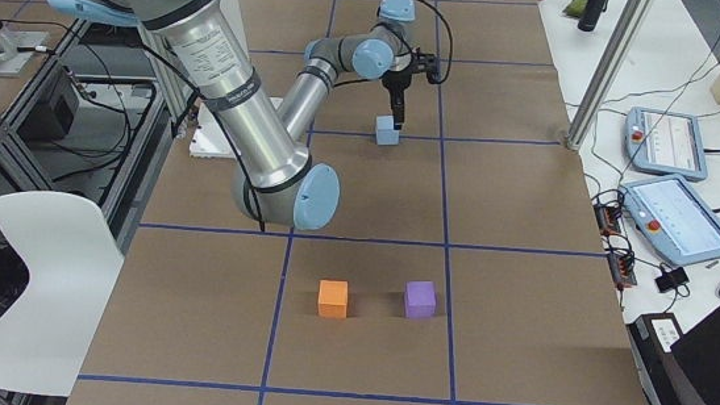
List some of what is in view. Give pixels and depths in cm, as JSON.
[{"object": "purple foam block", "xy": [420, 295], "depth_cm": 108.2}, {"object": "green cloth", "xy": [575, 8], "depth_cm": 203.3}, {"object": "white chair", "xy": [69, 246], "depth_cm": 153.1}, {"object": "orange foam block", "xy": [333, 295], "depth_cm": 107.7}]
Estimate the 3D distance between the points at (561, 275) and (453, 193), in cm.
35.3
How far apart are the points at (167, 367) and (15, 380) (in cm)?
72.9
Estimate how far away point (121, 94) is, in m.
2.71
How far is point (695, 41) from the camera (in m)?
1.95
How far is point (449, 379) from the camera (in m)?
1.03
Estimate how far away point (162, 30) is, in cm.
62.2
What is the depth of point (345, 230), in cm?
126.1
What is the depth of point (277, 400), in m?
1.01
